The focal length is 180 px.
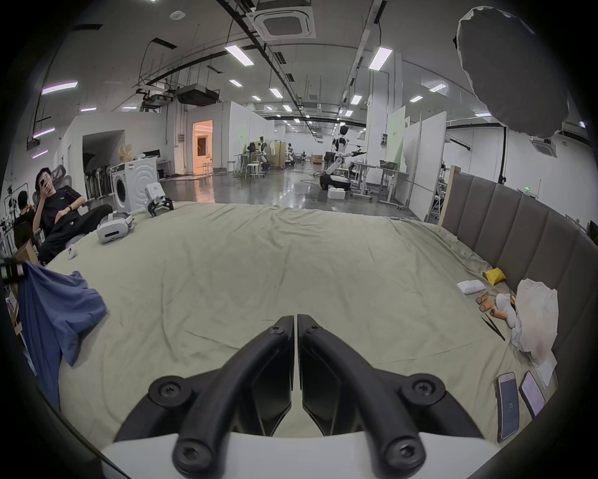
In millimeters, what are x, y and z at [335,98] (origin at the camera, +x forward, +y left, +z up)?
(5452, -1428, 5563)

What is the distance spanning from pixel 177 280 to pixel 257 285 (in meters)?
0.206

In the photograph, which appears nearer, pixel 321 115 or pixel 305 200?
pixel 305 200

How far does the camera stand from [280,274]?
426 mm

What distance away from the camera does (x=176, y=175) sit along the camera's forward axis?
5.671m

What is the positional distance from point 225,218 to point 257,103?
296.00 inches

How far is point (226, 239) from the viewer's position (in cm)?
56.5

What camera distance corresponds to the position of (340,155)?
351.0 cm

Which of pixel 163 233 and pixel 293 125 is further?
pixel 293 125

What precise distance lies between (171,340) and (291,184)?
4.512 metres

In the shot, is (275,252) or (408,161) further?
(408,161)

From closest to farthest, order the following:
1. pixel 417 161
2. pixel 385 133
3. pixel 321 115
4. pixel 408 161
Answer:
pixel 417 161, pixel 408 161, pixel 385 133, pixel 321 115

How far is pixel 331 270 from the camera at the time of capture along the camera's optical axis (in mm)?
454

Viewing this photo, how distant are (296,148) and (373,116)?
302.3cm

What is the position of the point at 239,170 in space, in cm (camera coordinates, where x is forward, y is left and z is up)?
(610.2, 223.3, 261.1)

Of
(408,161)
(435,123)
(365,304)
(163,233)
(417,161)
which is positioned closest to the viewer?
(365,304)

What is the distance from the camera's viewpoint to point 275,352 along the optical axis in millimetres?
71

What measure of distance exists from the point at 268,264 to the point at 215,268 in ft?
0.457

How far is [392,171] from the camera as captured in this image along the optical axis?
307.8 centimetres

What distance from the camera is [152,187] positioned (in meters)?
0.749

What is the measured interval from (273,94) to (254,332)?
25.816ft

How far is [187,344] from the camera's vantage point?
0.225 m

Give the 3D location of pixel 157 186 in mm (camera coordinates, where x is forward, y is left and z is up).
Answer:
(779, 818, 308)
